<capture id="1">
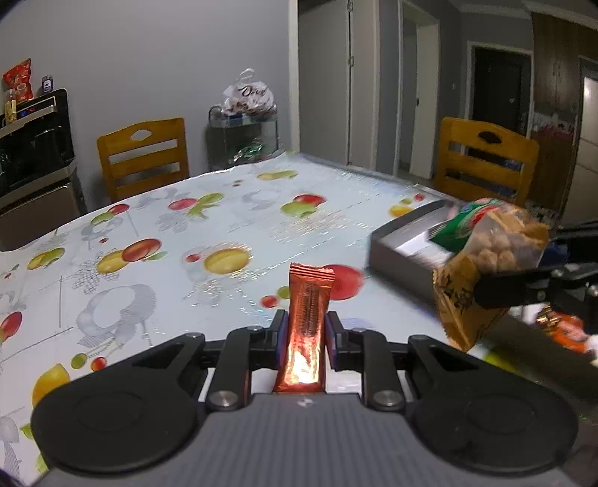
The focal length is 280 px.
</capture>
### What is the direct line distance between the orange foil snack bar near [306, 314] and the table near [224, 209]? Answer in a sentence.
The distance separating the orange foil snack bar near [306, 314] and the table near [224, 209] is roughly 33.0 cm.

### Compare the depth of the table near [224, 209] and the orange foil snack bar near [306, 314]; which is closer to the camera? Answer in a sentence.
Measured from the camera, the closer of the table near [224, 209] and the orange foil snack bar near [306, 314] is the orange foil snack bar.

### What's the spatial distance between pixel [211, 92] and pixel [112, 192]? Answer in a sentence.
The actual distance between pixel [211, 92] and pixel [112, 192] is close to 73.0 cm.

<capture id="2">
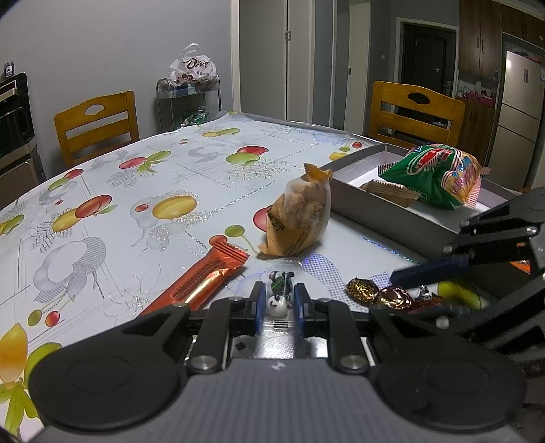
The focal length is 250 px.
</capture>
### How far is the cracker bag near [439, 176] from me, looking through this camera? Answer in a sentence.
Along the camera's viewing axis, the cracker bag near [439, 176] is 23.2 cm out.

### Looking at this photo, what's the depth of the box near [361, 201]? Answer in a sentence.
Looking through the camera, the box near [361, 201] is about 23.0 cm away.

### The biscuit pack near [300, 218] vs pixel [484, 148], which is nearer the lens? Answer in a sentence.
Out of the biscuit pack near [300, 218] and pixel [484, 148], closest to the camera is the biscuit pack near [300, 218].

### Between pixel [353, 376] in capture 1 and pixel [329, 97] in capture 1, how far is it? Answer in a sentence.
From pixel [329, 97] in capture 1 to pixel [353, 376] in capture 1 it is 263.4 cm.

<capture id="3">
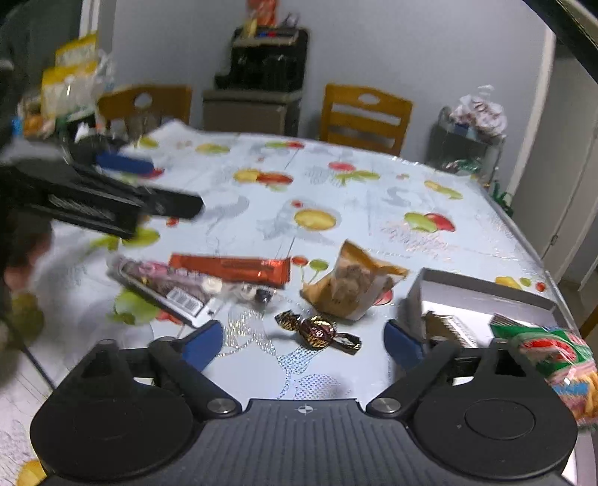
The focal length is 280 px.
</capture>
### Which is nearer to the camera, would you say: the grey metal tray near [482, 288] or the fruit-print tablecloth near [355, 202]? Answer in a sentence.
Of the two, the grey metal tray near [482, 288] and the fruit-print tablecloth near [355, 202], the one nearest the camera is the grey metal tray.

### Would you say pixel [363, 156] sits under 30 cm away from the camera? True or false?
false

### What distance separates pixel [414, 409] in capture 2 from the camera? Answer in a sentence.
The distance between the lens and pixel [414, 409] in capture 2 is 3.6 cm.

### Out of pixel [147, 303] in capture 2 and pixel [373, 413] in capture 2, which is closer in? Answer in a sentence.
Of pixel [147, 303] in capture 2 and pixel [373, 413] in capture 2, the shallower in depth is pixel [373, 413] in capture 2.

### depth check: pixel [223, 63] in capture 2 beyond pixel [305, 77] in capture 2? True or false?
false

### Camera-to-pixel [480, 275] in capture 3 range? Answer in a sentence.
Pixel [480, 275] in capture 3 has a depth from the camera of 30.5 cm.

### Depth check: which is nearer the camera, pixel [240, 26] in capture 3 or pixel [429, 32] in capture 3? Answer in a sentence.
Between pixel [240, 26] in capture 3 and pixel [429, 32] in capture 3, the one more in the foreground is pixel [429, 32] in capture 3.

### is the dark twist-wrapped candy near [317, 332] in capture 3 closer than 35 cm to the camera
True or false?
true

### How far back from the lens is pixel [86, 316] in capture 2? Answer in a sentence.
From the look of it, pixel [86, 316] in capture 2 is 14.6 cm from the camera.

